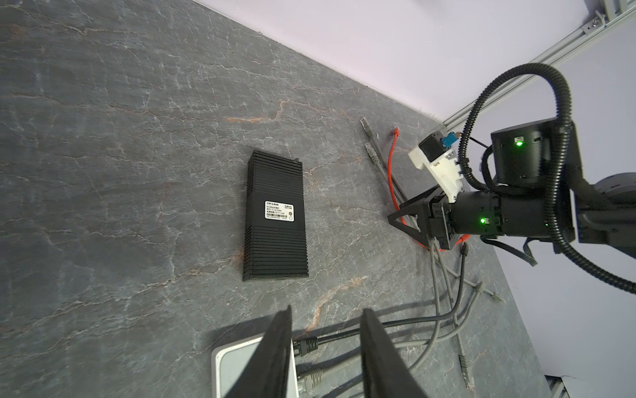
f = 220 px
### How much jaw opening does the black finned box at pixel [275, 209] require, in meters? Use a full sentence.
The black finned box at pixel [275, 209] is roughly 0.069 meters across.

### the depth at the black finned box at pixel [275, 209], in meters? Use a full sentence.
The distance between the lens and the black finned box at pixel [275, 209] is 0.261 meters.

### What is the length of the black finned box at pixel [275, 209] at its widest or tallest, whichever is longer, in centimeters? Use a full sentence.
The length of the black finned box at pixel [275, 209] is about 13.8 centimeters.

